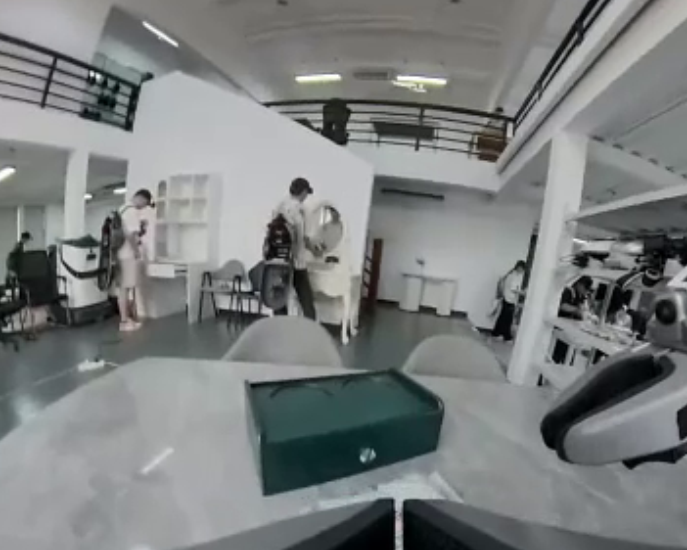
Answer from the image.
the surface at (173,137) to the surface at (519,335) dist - 5.31 m
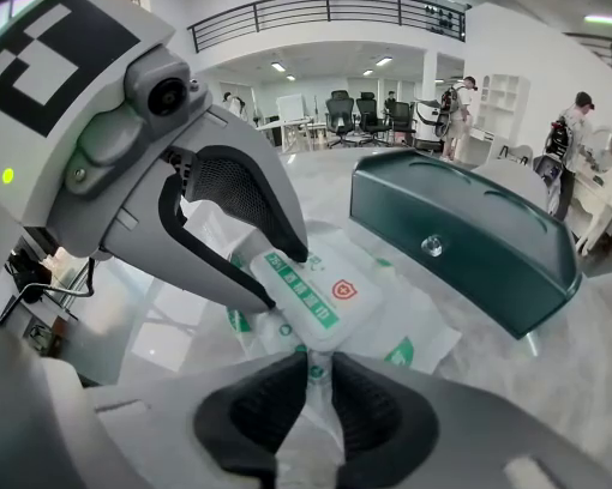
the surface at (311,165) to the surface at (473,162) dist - 4.41 m
